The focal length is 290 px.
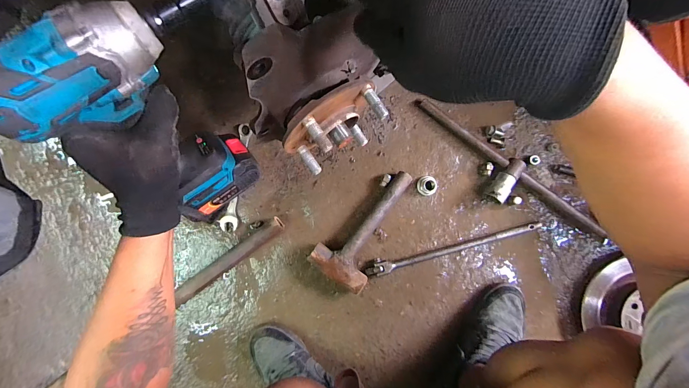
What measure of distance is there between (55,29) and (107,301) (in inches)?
8.97

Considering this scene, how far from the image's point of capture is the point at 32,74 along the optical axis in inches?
7.81

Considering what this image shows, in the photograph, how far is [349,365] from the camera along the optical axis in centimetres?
61.4

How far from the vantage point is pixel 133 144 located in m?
0.26

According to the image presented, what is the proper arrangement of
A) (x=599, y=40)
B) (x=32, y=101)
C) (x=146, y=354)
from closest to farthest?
(x=599, y=40) < (x=32, y=101) < (x=146, y=354)

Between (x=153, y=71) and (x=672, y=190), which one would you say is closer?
(x=672, y=190)

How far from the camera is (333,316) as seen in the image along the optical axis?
62.0 cm

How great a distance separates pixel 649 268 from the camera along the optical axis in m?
0.22

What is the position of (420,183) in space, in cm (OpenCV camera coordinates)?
(15.9, -2.3, 61.3)

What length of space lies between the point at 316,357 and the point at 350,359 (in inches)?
2.81

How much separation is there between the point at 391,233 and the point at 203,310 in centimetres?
43.1

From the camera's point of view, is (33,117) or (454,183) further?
(454,183)

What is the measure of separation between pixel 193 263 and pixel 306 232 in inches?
9.71

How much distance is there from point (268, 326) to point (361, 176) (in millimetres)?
364

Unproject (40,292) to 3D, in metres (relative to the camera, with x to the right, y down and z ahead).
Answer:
(-0.655, 0.212, 0.633)

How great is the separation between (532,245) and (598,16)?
61.2 cm

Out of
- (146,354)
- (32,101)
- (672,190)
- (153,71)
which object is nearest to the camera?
(672,190)

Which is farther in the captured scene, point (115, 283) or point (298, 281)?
point (298, 281)

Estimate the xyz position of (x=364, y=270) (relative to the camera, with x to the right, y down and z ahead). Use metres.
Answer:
(0.042, 0.160, 0.618)

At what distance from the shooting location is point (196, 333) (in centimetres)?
62.2

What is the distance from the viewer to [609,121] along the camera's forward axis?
0.14 m

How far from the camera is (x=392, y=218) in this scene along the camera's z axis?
626mm

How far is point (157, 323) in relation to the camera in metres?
0.29
